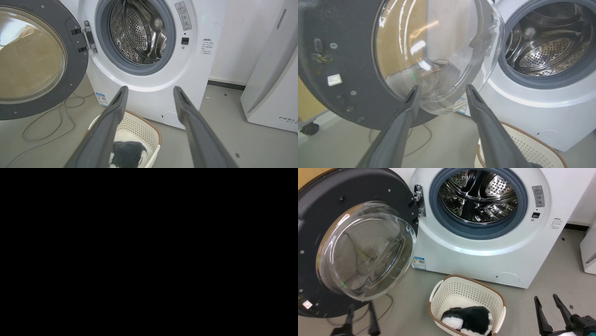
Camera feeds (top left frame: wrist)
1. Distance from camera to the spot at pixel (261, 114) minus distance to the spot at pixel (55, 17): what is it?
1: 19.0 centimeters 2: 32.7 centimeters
1
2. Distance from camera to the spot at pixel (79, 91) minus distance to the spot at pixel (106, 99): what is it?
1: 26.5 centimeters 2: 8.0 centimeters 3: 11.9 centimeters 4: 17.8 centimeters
1
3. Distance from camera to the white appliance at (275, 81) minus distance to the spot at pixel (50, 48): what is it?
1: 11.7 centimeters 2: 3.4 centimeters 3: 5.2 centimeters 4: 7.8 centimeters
4
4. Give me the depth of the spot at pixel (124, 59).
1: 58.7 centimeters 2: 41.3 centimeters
1
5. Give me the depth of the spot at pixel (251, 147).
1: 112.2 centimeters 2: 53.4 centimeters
2
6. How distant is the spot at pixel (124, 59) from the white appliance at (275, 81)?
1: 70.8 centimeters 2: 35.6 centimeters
1
